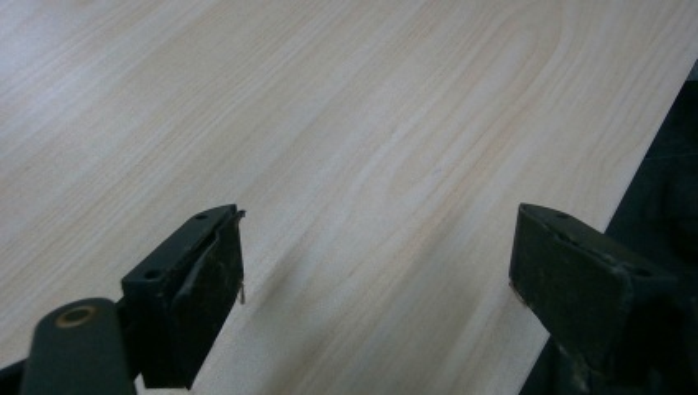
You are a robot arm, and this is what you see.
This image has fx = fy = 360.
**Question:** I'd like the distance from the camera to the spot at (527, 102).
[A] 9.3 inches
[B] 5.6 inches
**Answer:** [B] 5.6 inches

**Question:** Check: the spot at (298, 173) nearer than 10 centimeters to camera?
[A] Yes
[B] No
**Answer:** [B] No

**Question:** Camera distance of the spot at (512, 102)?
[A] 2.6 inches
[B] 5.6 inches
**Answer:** [B] 5.6 inches

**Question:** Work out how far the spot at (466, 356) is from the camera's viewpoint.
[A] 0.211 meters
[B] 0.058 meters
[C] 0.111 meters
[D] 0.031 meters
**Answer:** [C] 0.111 meters

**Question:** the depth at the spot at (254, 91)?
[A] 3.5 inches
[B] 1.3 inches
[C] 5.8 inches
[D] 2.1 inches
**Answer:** [C] 5.8 inches

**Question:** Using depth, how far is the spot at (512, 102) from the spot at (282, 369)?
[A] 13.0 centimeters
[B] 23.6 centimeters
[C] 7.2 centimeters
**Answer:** [A] 13.0 centimeters

